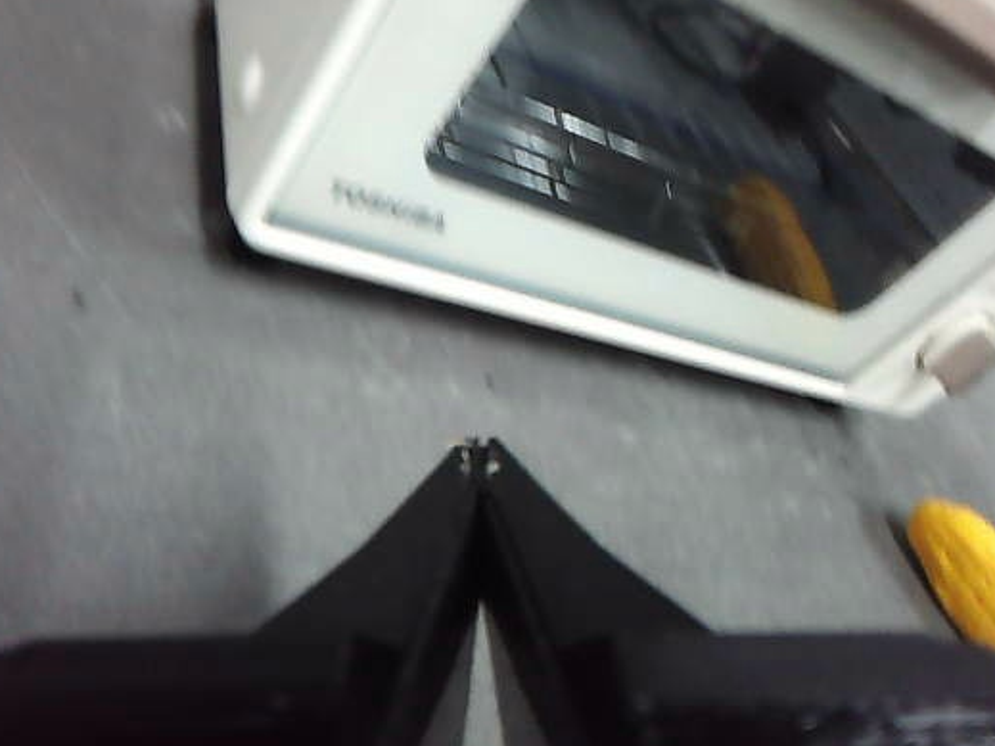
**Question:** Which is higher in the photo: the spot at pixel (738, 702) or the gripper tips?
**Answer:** the gripper tips

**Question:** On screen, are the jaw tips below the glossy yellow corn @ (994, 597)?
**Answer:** no

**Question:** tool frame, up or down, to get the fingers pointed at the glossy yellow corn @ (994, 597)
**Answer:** down

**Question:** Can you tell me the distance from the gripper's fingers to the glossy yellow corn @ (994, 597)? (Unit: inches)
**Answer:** 13.6 in

